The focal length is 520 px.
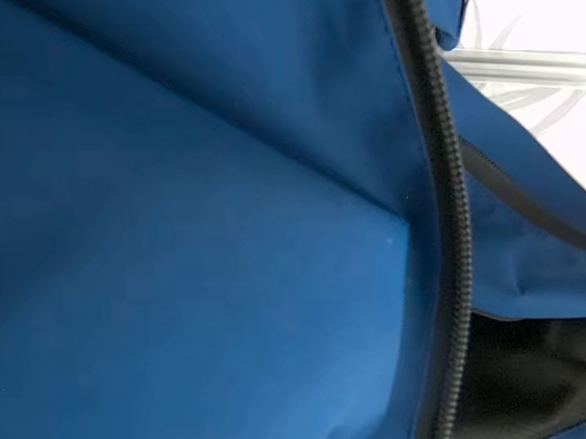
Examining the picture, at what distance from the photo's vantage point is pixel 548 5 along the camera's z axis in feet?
2.268

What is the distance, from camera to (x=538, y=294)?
15.7cm

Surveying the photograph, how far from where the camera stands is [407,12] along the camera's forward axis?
8.8cm

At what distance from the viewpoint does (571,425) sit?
0.168 m

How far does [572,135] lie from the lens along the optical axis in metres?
0.736
